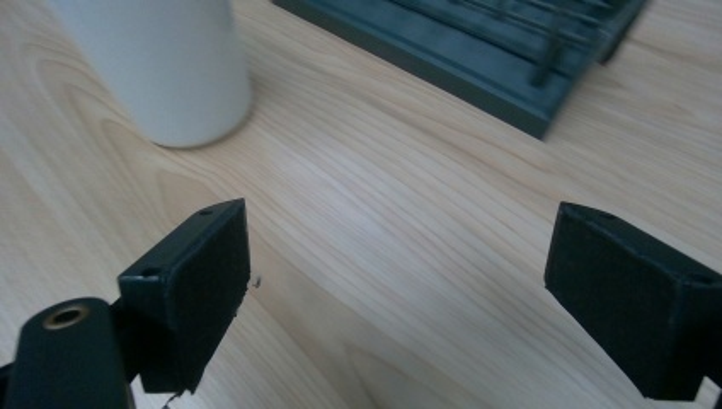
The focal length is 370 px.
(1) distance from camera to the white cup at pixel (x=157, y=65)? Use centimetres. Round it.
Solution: 15 centimetres
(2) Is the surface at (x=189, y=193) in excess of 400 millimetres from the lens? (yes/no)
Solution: no
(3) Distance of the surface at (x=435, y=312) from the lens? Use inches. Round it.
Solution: 6 inches
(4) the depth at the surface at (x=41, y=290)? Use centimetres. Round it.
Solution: 15 centimetres
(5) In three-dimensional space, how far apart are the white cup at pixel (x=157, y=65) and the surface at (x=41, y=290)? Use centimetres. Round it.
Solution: 10 centimetres
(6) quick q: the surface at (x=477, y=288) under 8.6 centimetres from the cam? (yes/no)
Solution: no
